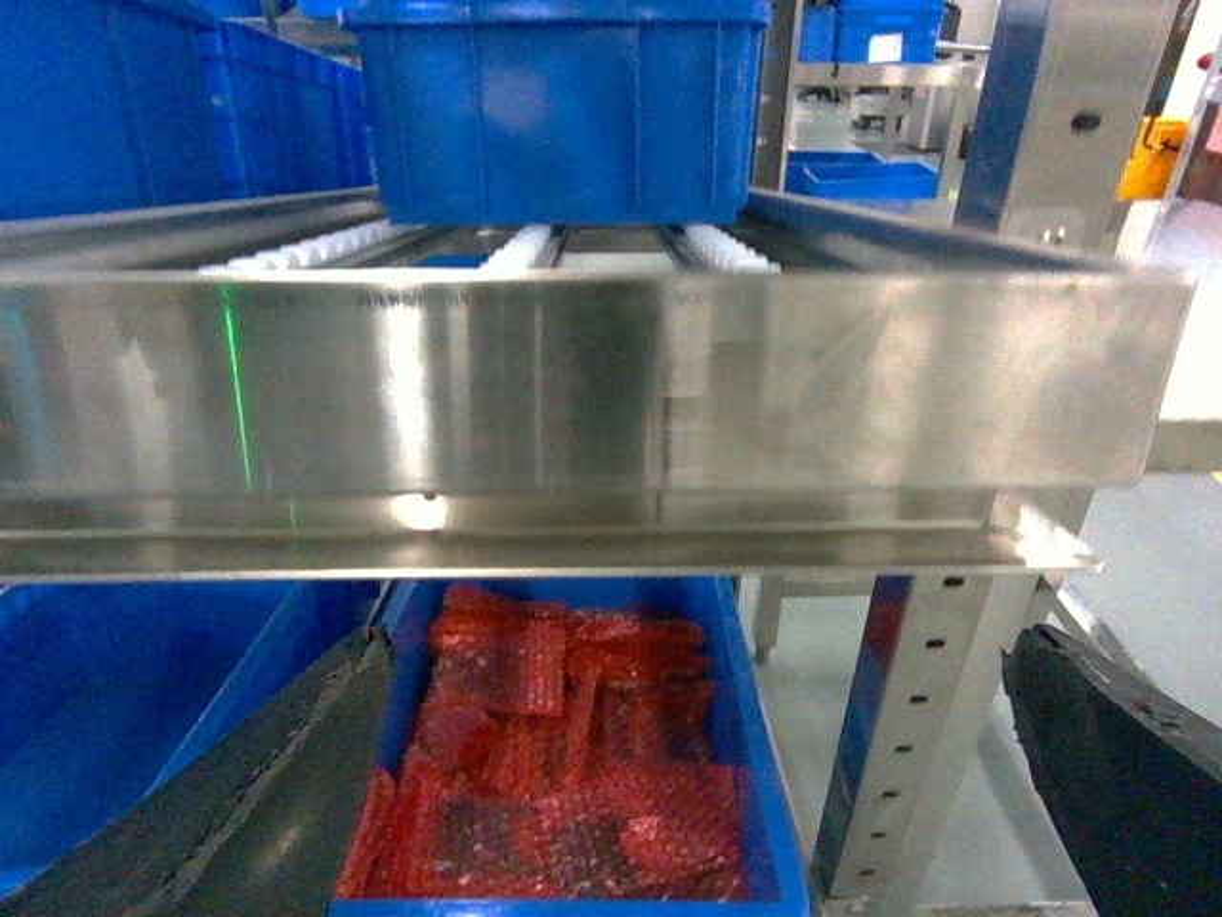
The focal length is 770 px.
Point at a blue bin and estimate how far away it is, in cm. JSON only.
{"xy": [499, 115], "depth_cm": 64.2}
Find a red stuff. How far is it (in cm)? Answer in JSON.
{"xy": [558, 778], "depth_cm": 66.3}
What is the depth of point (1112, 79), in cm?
30.3
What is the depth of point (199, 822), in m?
0.066
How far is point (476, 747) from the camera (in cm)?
69.3
